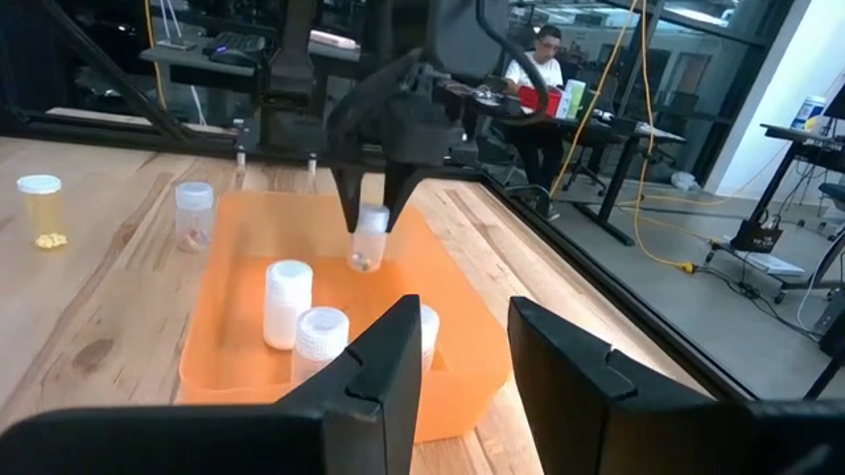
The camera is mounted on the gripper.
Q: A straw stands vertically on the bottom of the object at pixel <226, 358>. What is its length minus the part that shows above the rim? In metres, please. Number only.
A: 0.064
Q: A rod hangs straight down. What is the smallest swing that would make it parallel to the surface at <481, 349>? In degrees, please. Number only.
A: 7
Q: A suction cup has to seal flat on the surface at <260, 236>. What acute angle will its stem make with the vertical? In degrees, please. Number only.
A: 87
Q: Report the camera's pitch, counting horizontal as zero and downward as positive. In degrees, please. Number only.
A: 25
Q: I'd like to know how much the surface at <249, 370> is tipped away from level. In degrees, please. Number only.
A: 2
